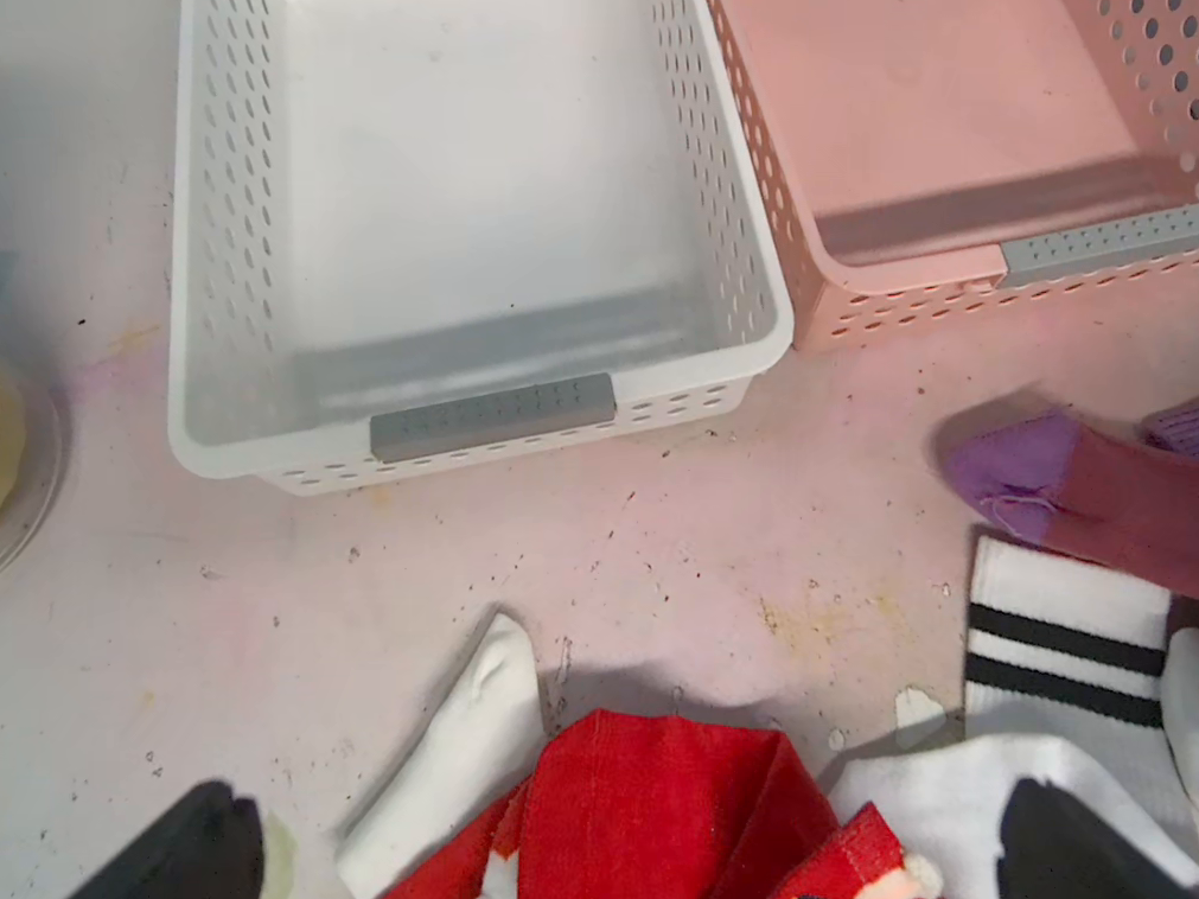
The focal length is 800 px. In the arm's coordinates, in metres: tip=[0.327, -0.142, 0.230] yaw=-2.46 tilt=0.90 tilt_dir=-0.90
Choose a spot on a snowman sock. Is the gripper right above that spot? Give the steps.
Snowman sock: pixel (655, 820)
Where the gripper would land: (625, 751)
Offset right in the image ≈ 0.010 m
Offset up in the image ≈ -0.018 m
Image right, in the arm's axes = (cos(yaw), sin(yaw)) = (cos(-2.46), sin(-2.46)) = (-0.777, -0.630)
Image up, in the arm's axes = (-sin(yaw), cos(yaw)) = (0.630, -0.777)
Move = offset right · image right + offset up · image up = 0.010 · (-0.777, -0.630) + (-0.018) · (0.630, -0.777) = (-0.019, 0.008) m
New position = tip + move = (0.327, -0.142) + (-0.019, 0.008) = (0.308, -0.134) m
Length of the move = √((-0.019)² + 0.008²) = 0.021 m
Lined up (within 0.02 m)? 0.021 ≥ 0.02, so no
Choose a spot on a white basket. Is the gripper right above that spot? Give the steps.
White basket: pixel (493, 419)
Where the gripper would land: (625, 751)
Offset right in the image ≈ -0.044 m
Offset up in the image ≈ 0.092 m
Image right, in the arm's axes = (cos(yaw), sin(yaw)) = (cos(-2.46), sin(-2.46)) = (-0.777, -0.630)
Image up, in the arm's axes = (-sin(yaw), cos(yaw)) = (0.630, -0.777)
Move = offset right · image right + offset up · image up = -0.044 · (-0.777, -0.630) + 0.092 · (0.630, -0.777) = (0.092, -0.044) m
New position = tip + move = (0.327, -0.142) + (0.092, -0.044) = (0.419, -0.186) m
Length of the move = √(0.092² + (-0.044)²) = 0.102 m
Lined up (within 0.02 m)? 0.102 ≥ 0.02, so no
